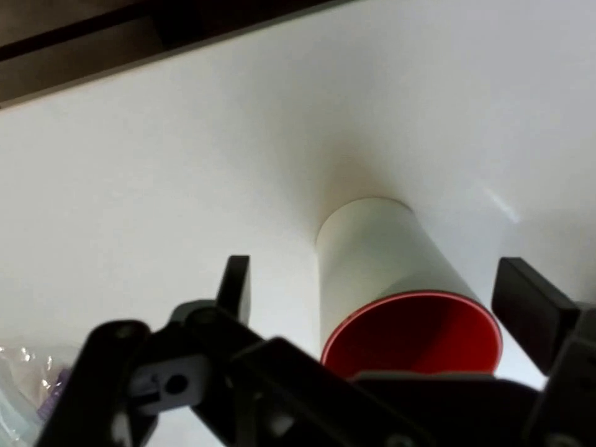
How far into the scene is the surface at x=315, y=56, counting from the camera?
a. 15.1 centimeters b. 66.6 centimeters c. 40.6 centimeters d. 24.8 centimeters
d. 24.8 centimeters
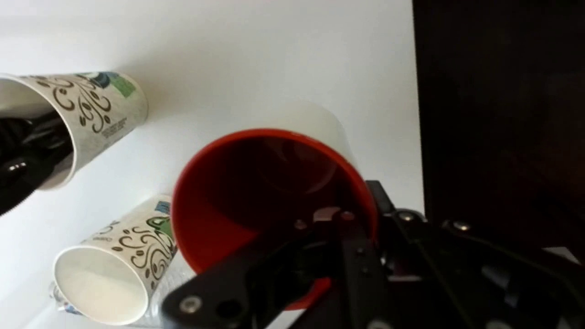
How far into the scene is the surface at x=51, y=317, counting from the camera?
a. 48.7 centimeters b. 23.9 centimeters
a. 48.7 centimeters
